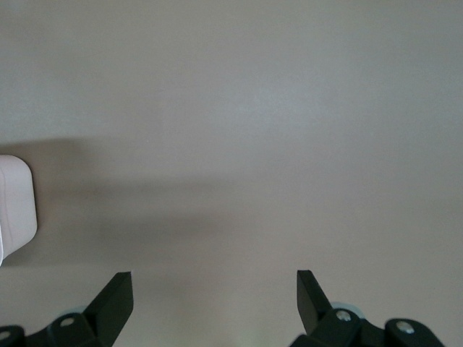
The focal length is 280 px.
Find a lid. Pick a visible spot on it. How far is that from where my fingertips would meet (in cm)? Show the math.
Where the fingertips would meet: at (214, 276), depth ≈ 16.4 cm
Lid: at (16, 210), depth ≈ 52.2 cm
Ahead = object depth − fingertip depth = 52.2 − 16.4 = 35.8 cm
Right of the fingertips ≈ -39.8 cm
Down from the fingertips ≈ 0.8 cm
Total distance = √(ahead² + right² + down²) = √(35.8² + (-39.8)² + 0.8²) = 53.5 cm
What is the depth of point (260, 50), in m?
0.568
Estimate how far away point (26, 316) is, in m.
0.634
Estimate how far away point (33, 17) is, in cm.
55.3
